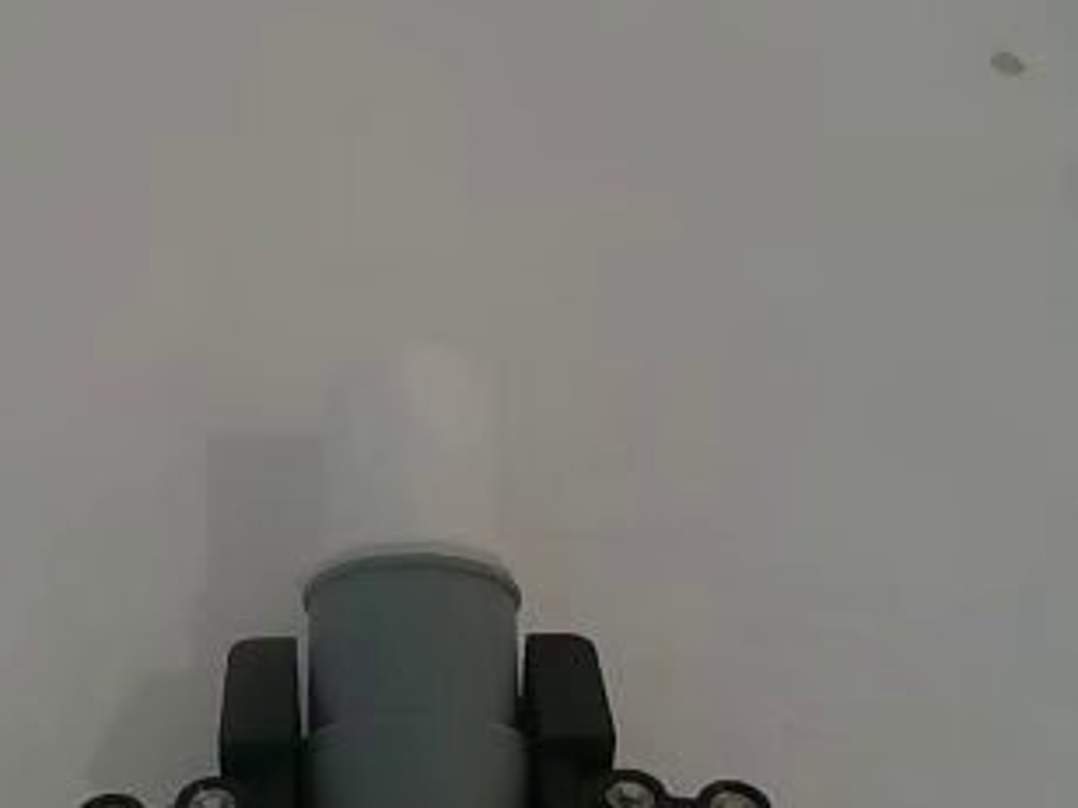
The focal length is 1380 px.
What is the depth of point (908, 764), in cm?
18.1
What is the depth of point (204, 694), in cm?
18.4
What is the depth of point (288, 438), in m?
0.207
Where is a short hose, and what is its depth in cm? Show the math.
Position in the image: (411, 743)
Edge pixels: (307, 666), (517, 661)
Apparent size = sqrt((517 - 307)**2 + (666 - 661)**2) = 210 px
True size ~ 2.4 cm
Depth = focal length * true size / apparent size = 1380 * 2.4 / 210 = 15.8 cm
